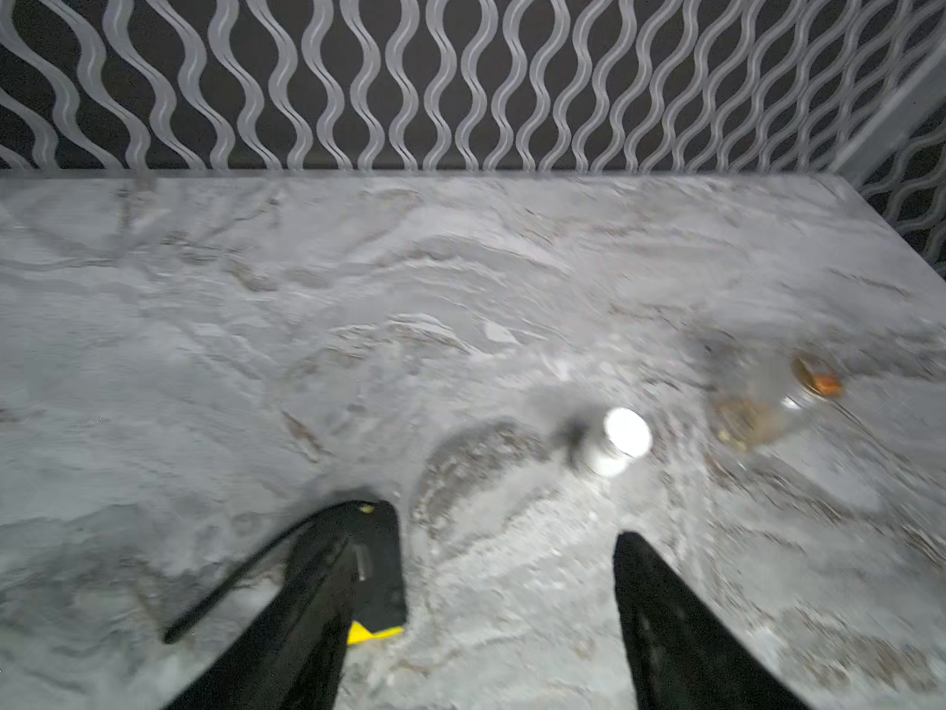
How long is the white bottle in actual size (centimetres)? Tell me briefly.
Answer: The maximum extent of the white bottle is roughly 5.5 centimetres.
